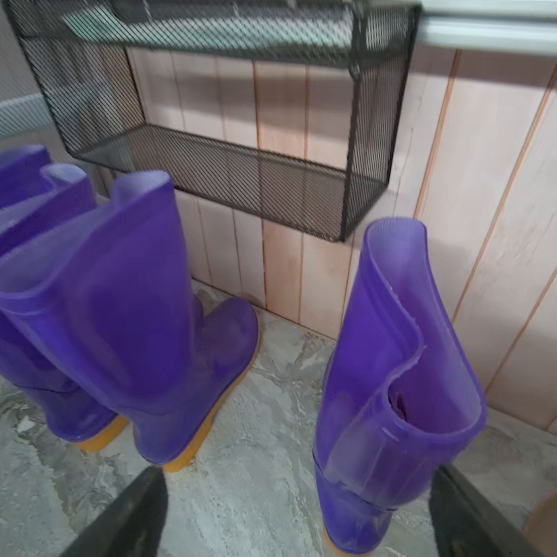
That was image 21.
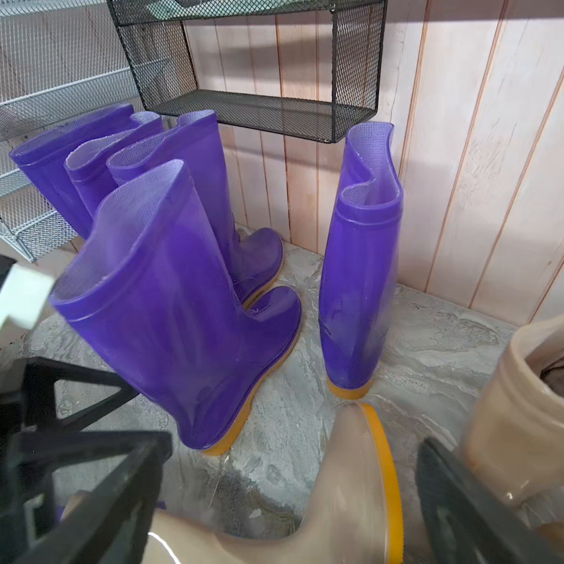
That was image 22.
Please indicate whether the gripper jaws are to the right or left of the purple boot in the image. Right.
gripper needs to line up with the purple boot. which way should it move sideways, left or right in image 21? Right.
